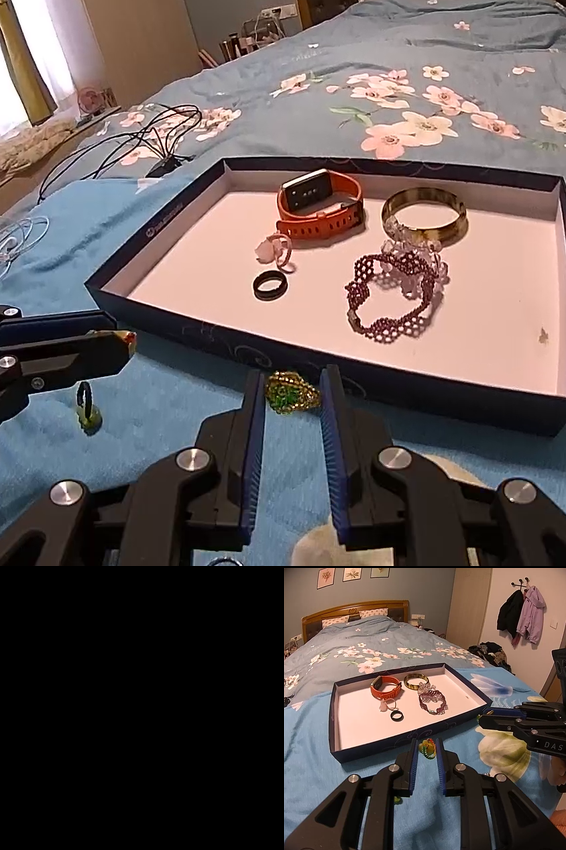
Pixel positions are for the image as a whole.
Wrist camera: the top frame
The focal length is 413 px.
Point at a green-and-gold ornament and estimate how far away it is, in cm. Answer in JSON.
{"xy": [290, 392], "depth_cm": 13.3}
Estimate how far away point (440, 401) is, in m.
0.164
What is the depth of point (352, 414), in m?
0.098
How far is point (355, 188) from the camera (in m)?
0.314
